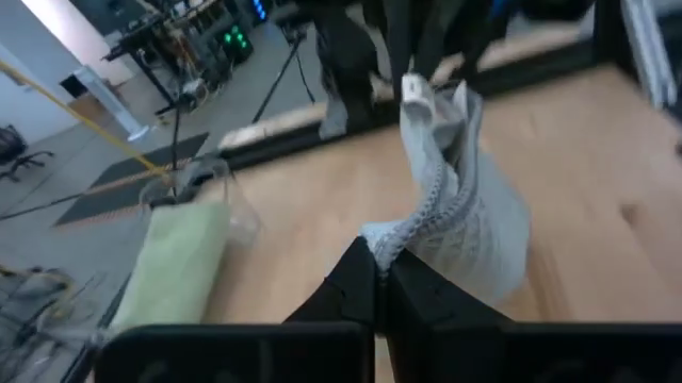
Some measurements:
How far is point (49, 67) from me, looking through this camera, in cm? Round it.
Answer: approximately 475 centimetres
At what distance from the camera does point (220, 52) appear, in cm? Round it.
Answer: approximately 410 centimetres
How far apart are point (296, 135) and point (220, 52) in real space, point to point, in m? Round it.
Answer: approximately 4.03 metres
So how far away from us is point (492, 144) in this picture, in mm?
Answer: approximately 458 millimetres
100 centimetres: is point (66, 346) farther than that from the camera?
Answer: yep
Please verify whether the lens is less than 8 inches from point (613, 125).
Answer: nope
